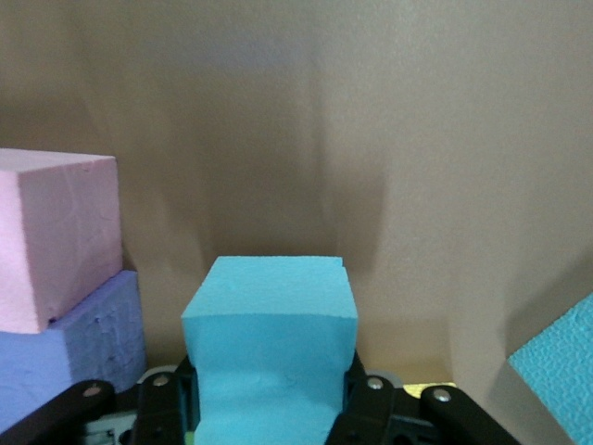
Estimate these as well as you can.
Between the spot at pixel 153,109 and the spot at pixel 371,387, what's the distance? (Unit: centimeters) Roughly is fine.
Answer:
15 cm.
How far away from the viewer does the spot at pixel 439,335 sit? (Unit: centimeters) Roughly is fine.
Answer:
19 cm.
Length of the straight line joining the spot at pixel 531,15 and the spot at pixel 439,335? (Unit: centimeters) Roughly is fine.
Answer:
15 cm.
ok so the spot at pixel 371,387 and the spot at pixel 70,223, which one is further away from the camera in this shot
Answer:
The spot at pixel 70,223.
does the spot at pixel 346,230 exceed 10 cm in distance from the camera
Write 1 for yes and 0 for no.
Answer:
1
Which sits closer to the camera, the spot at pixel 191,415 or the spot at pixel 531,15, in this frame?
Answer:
The spot at pixel 191,415.
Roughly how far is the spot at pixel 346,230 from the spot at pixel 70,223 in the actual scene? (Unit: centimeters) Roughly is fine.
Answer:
12 cm.
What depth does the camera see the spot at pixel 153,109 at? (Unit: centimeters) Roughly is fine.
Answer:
17 cm.
